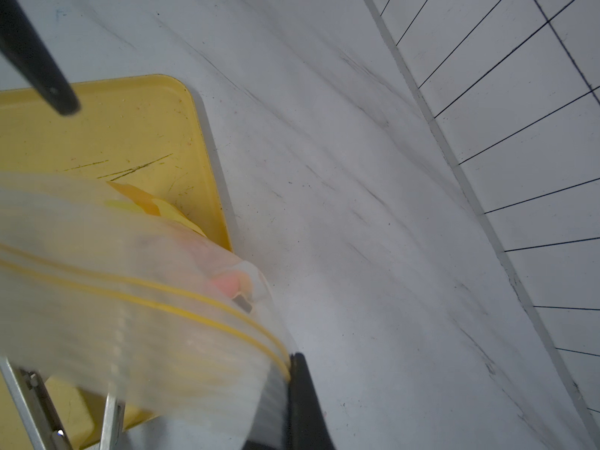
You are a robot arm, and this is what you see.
Estimate the camera's range to the spot at pixel x=447, y=113.
38.0 centimetres
Estimate the camera's range to the spot at pixel x=489, y=91.
32.6 centimetres
Estimate the camera's range to the spot at pixel x=371, y=323.
28.5 centimetres
Estimate the camera's range to the spot at pixel x=107, y=35.
28.0 centimetres
Estimate the camera's range to the spot at pixel x=572, y=75.
26.2 centimetres
